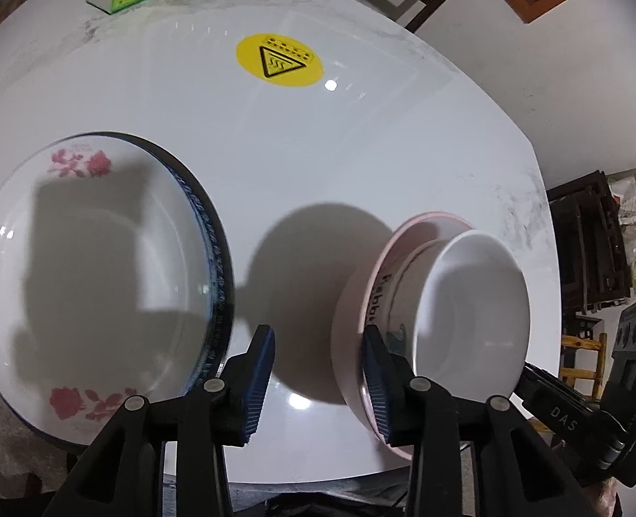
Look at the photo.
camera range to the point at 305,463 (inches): 6.5
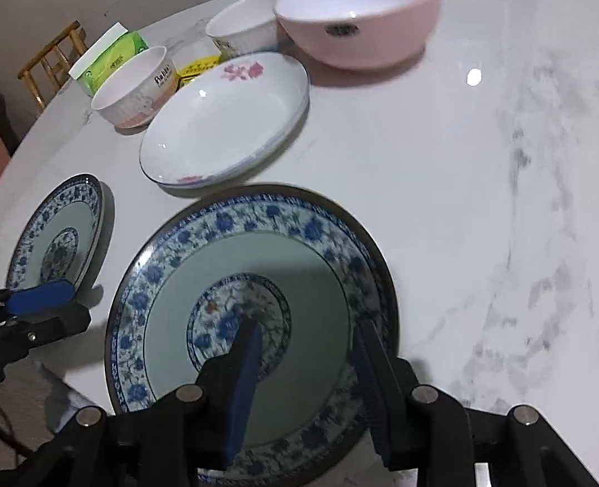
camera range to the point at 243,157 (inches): 10.8
